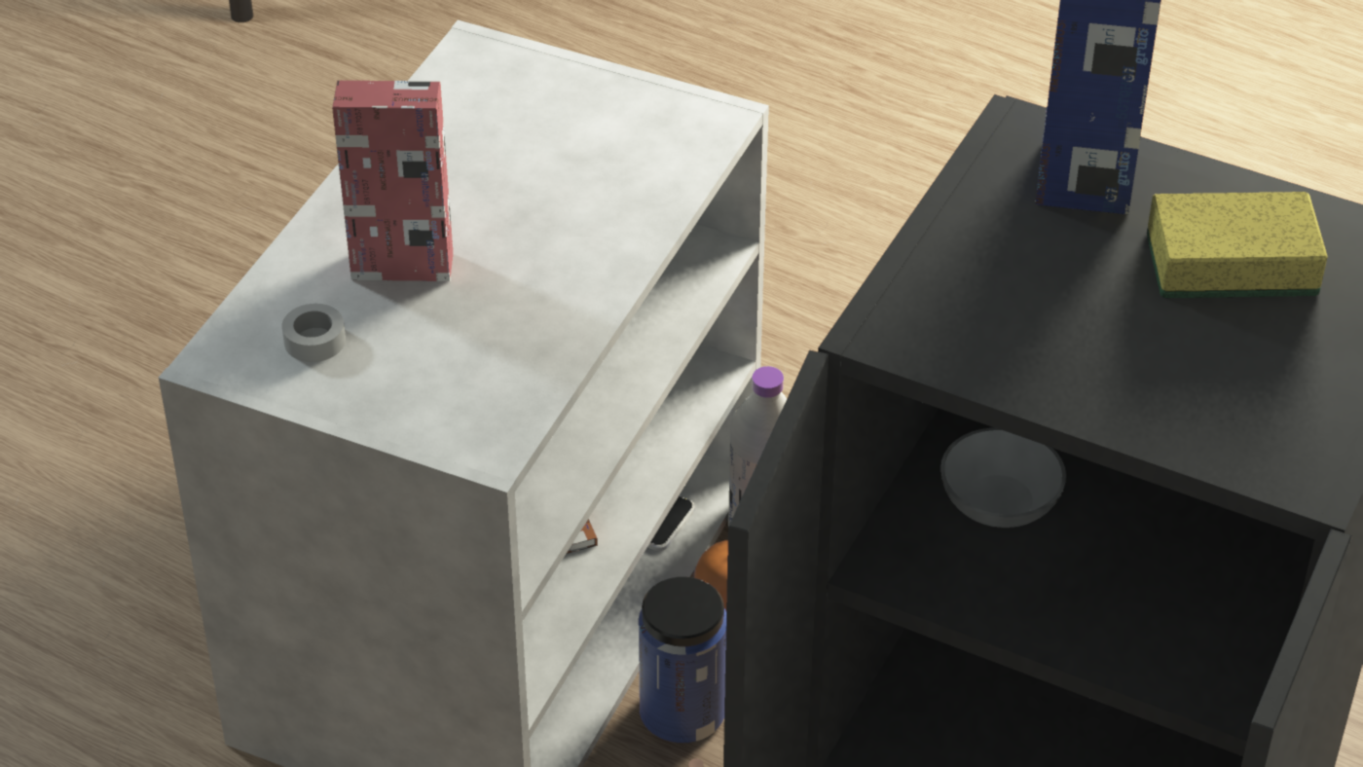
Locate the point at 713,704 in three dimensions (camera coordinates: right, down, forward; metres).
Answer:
(0.029, 0.297, 2.522)

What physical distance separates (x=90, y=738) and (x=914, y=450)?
88.9 cm

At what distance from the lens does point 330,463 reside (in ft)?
7.205

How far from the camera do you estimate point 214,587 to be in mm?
2383

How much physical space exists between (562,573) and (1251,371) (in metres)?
0.809

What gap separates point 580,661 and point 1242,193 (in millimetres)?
917

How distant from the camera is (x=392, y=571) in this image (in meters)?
2.258

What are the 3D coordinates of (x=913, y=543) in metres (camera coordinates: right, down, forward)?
(0.177, 0.122, 2.073)

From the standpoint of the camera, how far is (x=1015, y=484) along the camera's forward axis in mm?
2112

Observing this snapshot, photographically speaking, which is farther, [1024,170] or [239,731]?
[239,731]

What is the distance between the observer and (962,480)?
6.917ft

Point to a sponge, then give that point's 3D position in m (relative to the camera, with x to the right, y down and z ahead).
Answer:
(1235, 244), at (0.388, -0.097, 1.908)

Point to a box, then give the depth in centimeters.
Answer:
[393,179], 222.4 centimeters

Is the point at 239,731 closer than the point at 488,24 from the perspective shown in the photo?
Yes

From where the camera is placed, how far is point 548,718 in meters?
2.556

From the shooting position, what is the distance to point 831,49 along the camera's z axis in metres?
3.319

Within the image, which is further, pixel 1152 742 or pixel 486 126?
pixel 486 126

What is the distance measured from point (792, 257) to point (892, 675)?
0.855 metres

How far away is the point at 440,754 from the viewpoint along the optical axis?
2.408m
